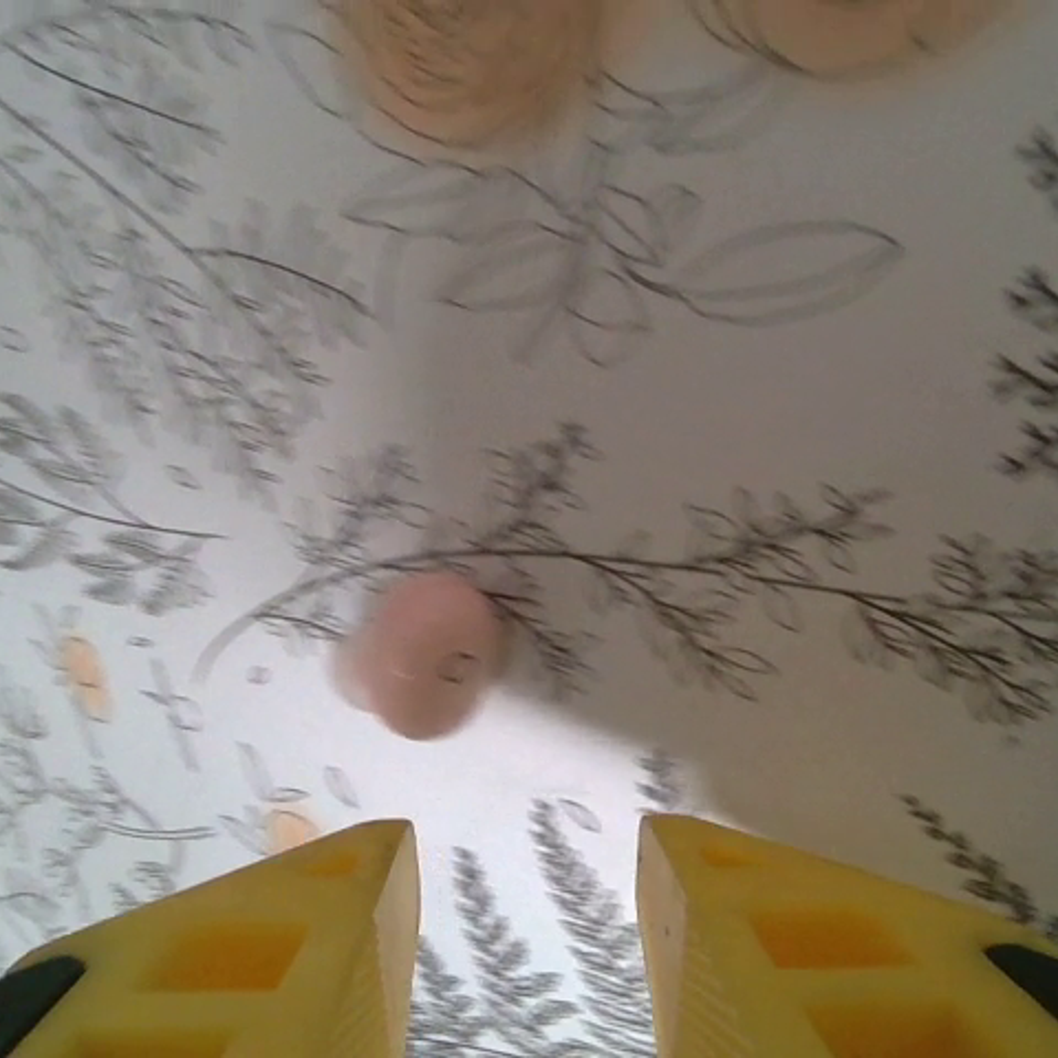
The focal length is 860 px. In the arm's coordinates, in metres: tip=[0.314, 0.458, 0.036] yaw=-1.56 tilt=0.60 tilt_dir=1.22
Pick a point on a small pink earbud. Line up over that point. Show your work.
Small pink earbud: pixel (426, 653)
Where the gripper would land: (606, 781)
Error right in the picture ≈ -0.022 m
Error up in the picture ≈ 0.015 m
Picture right, in the arm's axes = (cos(yaw), sin(yaw)) = (cos(-1.56), sin(-1.56)) = (0.011, -1.000)
Picture up, in the arm's axes = (-sin(yaw), cos(yaw)) = (1.000, 0.011)
Move = error right × picture right + error up × picture up = -0.022 × (0.011, -1.000) + 0.015 × (1.000, 0.011) = (0.015, 0.022) m
Target = tip + move = (0.314, 0.458) + (0.015, 0.022) = (0.329, 0.480) m
Distance to move = √(0.015² + 0.022²) = 0.027 m
Lined up to begin with (within 0.02 m)? 0.027 ≥ 0.02, so no
